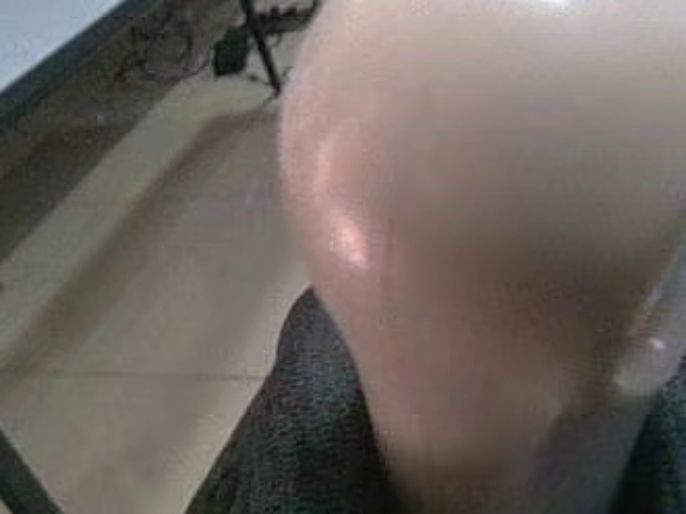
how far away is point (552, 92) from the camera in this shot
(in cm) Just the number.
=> 6.3
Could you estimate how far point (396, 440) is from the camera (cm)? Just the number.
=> 6.1
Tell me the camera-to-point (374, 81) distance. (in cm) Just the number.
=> 6.7
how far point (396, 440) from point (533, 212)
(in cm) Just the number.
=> 2.0
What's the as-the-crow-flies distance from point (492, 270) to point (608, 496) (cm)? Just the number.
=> 2.0
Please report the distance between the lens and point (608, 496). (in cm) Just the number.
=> 6.4
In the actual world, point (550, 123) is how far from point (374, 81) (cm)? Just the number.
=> 1.4
